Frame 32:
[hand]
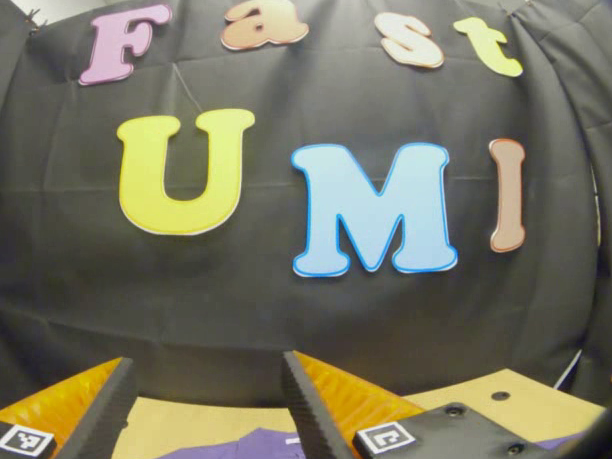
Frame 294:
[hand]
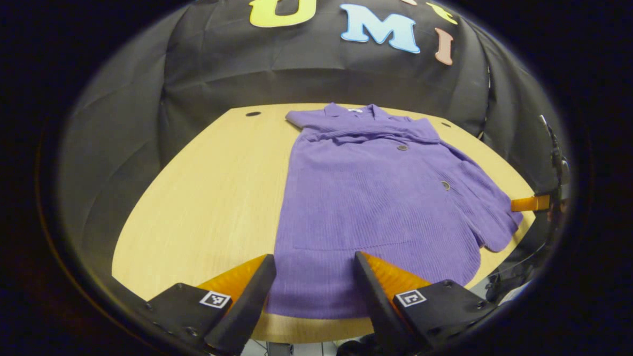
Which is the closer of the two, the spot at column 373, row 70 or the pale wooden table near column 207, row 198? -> The pale wooden table near column 207, row 198
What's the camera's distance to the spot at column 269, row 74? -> 61.6 cm
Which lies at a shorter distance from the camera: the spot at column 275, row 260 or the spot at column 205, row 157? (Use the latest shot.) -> The spot at column 275, row 260
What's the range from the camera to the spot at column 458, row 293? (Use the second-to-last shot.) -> 74.4 cm
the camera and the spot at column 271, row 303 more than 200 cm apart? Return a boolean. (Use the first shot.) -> False
